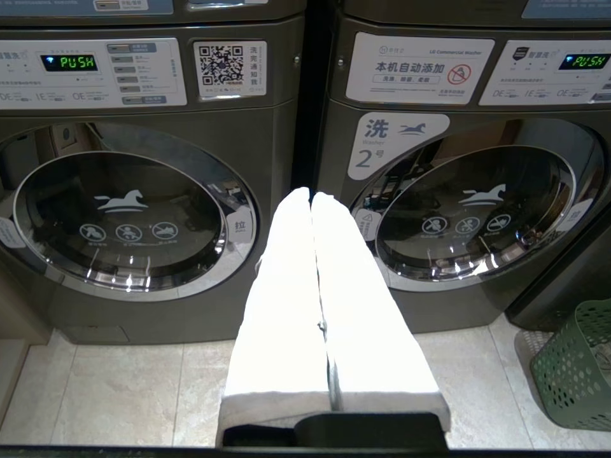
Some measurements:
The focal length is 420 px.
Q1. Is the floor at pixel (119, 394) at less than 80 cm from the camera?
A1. No.

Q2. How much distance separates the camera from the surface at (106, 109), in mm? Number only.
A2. 612

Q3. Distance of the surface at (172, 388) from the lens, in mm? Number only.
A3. 1218

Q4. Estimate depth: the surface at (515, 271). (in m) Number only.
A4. 1.151

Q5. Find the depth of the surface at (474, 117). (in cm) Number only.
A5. 71.3

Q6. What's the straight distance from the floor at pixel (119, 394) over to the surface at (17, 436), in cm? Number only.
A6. 28.4

